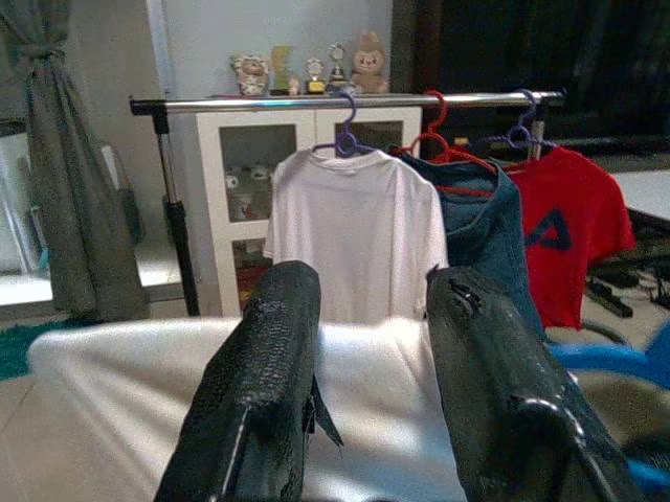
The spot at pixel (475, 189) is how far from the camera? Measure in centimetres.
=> Close to 77.8 centimetres.
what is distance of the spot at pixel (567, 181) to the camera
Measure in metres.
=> 0.818 metres or so.
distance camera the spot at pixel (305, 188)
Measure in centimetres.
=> The depth is 82.6 centimetres.
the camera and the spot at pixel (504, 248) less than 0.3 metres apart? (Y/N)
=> N
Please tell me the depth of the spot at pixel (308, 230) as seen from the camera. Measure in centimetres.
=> Its depth is about 86.2 centimetres.
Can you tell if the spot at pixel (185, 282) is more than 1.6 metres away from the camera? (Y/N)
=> N
